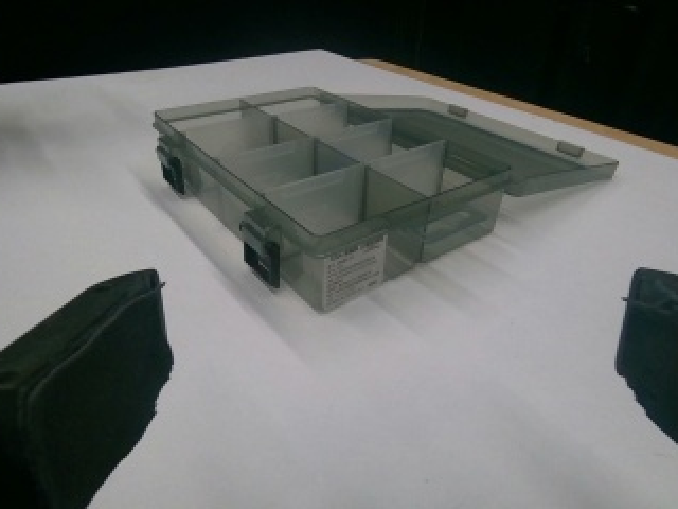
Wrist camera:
1. Which is the far one, the spot at pixel 645,289 or the spot at pixel 426,242?
The spot at pixel 426,242
2. The spot at pixel 132,325 — depth (cm)? No need to be exact.
7 centimetres
3. Judge whether the spot at pixel 556,257 lies more than 20 centimetres away from the camera.
Yes
